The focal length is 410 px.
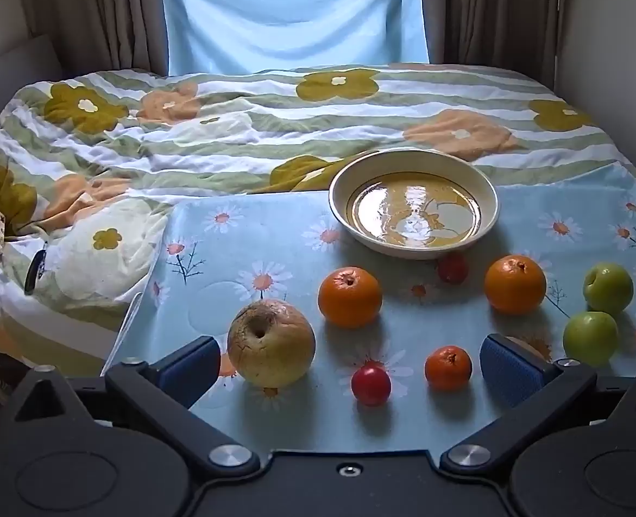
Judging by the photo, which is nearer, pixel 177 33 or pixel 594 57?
pixel 594 57

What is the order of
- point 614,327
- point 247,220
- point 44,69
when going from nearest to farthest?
point 614,327 < point 247,220 < point 44,69

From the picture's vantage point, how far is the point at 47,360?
2.355 ft

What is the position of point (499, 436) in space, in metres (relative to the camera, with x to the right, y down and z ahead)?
(0.033, 0.033, 0.064)

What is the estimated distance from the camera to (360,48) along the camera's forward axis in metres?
1.579

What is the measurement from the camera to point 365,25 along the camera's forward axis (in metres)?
1.516

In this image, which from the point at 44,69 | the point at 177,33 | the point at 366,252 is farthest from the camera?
the point at 177,33

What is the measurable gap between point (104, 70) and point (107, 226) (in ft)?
3.508

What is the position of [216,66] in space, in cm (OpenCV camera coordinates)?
(-46.9, -85.2, 163.4)

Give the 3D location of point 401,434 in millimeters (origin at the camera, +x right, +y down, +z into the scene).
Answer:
(64, 140, 296)

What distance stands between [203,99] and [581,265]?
121.4cm

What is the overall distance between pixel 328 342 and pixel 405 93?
1.011 metres

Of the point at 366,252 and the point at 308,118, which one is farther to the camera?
the point at 308,118

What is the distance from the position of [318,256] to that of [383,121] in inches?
28.66

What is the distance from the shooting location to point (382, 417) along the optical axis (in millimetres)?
309

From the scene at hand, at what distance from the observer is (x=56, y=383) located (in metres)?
0.078

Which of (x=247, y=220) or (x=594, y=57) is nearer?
(x=247, y=220)

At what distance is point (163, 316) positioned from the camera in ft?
1.334

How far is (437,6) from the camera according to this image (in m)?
1.329

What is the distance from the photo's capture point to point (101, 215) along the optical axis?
33.03 inches

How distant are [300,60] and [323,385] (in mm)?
1598

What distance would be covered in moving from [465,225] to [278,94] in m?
0.949

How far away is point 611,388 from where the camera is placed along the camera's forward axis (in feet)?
0.250
